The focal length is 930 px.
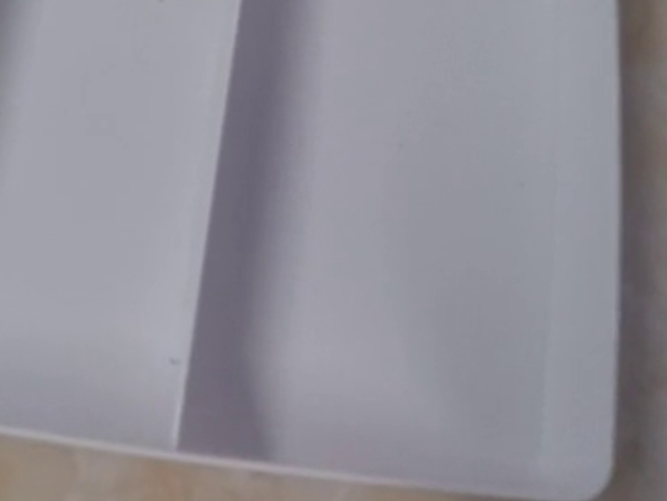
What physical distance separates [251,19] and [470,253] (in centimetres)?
9.2

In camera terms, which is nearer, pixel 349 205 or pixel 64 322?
pixel 64 322

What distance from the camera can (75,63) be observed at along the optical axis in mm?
251

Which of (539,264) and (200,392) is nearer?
(200,392)

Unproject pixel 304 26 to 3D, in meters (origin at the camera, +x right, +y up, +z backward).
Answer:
(-0.008, 0.065, -0.267)

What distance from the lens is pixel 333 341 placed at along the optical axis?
249 mm

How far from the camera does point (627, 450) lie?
0.260 meters

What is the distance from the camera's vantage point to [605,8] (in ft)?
0.947

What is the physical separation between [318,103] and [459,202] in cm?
4.9

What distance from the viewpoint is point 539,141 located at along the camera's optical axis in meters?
0.273

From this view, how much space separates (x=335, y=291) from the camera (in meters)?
0.252

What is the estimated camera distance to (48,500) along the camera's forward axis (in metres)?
0.228

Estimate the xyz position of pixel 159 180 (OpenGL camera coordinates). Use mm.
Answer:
(-47, 19, -249)

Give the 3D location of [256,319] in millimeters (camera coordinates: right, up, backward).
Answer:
(-20, -18, -246)

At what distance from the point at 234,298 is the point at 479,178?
3.10 inches

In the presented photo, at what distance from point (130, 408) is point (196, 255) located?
0.144ft

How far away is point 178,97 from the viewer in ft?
0.835

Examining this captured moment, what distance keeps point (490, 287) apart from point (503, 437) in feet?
0.136

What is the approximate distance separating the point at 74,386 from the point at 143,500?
3.4 cm

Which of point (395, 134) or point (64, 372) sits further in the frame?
point (395, 134)

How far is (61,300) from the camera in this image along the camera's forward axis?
237 millimetres
